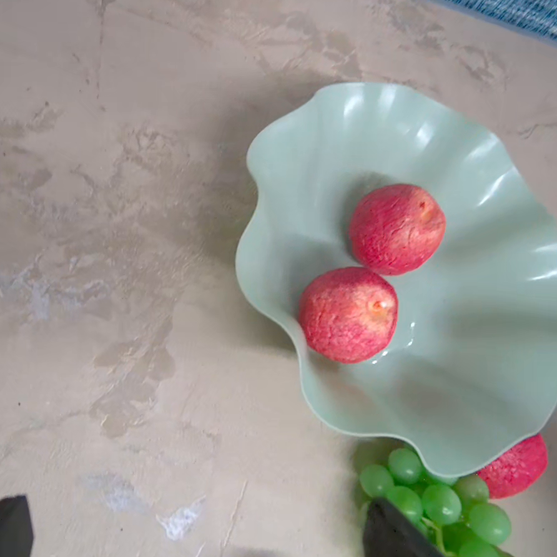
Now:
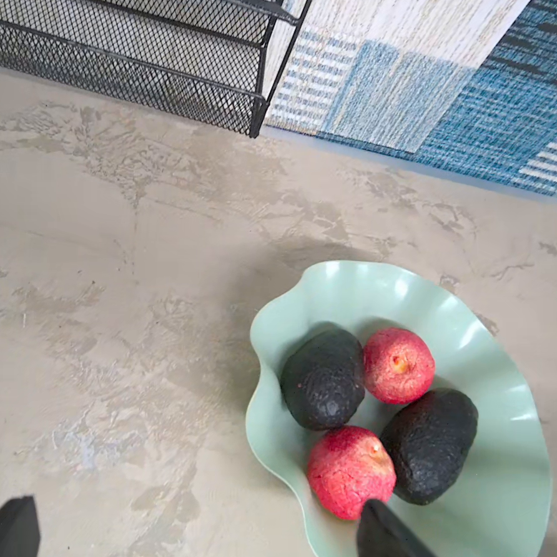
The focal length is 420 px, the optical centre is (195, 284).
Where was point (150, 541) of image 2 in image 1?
[118, 399]
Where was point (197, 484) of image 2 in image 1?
[172, 340]
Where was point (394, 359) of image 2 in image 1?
[412, 205]
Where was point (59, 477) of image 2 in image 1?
[6, 327]
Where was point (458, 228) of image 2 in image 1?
[487, 76]
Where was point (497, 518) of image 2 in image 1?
[507, 380]
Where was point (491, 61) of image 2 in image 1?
out of view
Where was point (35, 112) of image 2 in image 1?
out of view
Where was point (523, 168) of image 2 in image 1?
out of view
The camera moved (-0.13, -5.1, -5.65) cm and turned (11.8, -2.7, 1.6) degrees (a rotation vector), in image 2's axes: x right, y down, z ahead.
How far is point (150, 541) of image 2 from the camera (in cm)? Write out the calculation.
Match in image 1: (118, 399)
Lens distortion: small, but non-square pixels can throw off triangulation
Depth by eye ≈ 28.9 cm
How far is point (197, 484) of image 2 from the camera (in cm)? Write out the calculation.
Match in image 1: (172, 340)
Lens distortion: small, but non-square pixels can throw off triangulation
Depth by eye ≈ 31.1 cm
